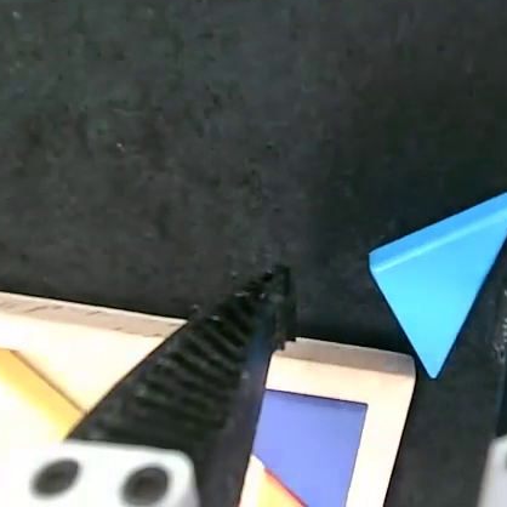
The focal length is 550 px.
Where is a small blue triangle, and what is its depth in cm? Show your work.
Location: (429, 273)
Edges: (390, 243), (480, 288)
Apparent span = sqrt((480 - 390)^2 + (288 - 243)^2) = 101 px
Actual span: about 2.3 cm
Depth = focal length * actual span / apparent span = 550 * 2.3 / 101 = 12.5 cm
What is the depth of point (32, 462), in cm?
6.8
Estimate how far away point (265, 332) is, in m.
0.11
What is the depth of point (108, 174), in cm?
12.6
